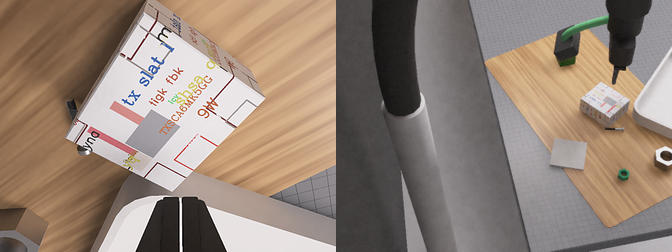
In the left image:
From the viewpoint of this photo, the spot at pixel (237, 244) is 9.7 inches away.
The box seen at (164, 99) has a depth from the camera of 5.4 inches.
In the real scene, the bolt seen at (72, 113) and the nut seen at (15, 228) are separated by 4.1 inches, point to point.
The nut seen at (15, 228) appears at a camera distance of 8.4 inches.
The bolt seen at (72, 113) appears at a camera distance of 6.9 inches.
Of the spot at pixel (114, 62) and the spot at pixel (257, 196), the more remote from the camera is the spot at pixel (257, 196).
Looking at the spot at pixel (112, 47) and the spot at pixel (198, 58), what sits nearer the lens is the spot at pixel (198, 58).
